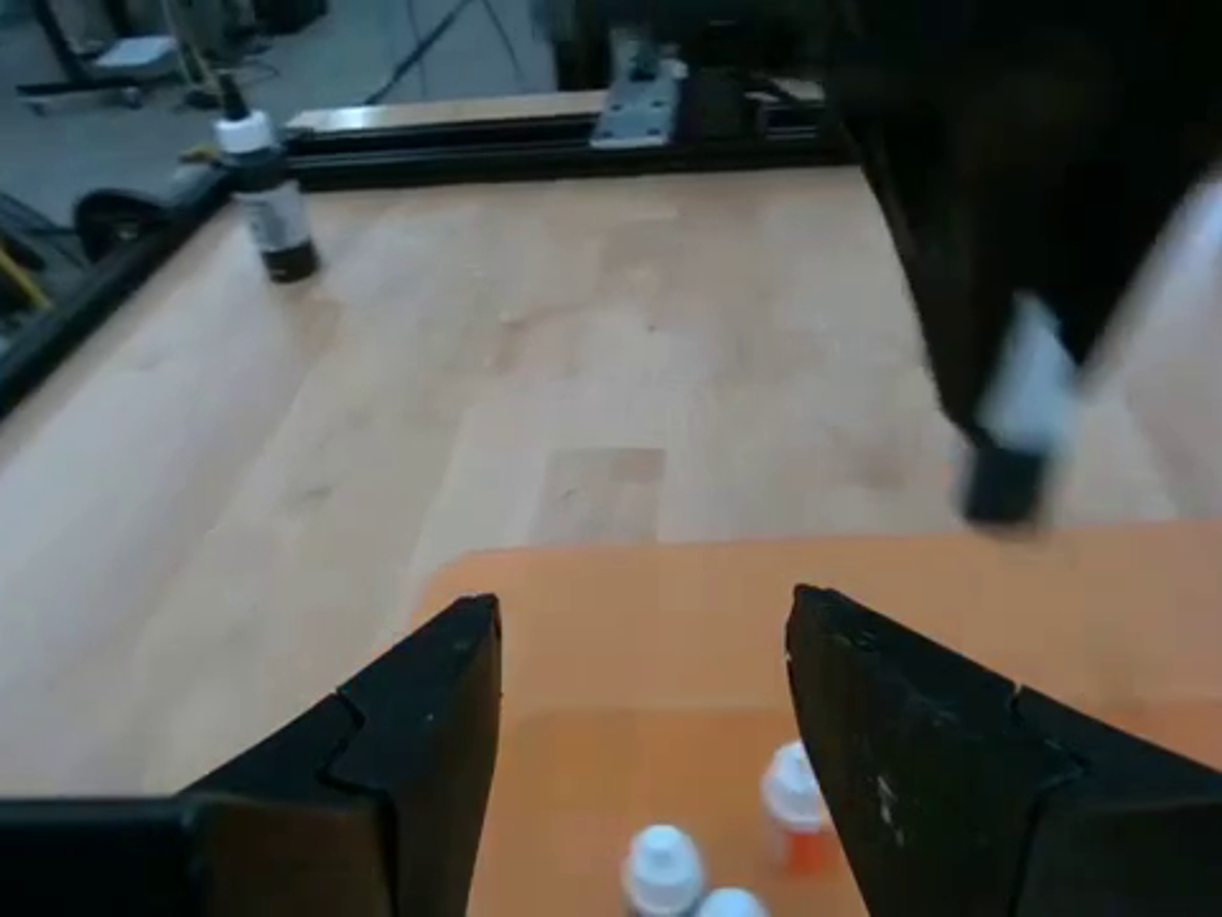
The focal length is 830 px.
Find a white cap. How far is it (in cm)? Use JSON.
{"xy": [665, 862], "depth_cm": 18.1}
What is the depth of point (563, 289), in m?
0.460
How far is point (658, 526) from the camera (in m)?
0.320
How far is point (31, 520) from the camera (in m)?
0.367
